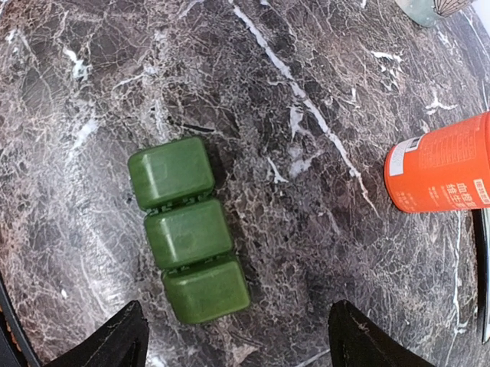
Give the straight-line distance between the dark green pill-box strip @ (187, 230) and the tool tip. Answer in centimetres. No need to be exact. 4
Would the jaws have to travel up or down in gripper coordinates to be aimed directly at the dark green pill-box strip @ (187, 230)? up
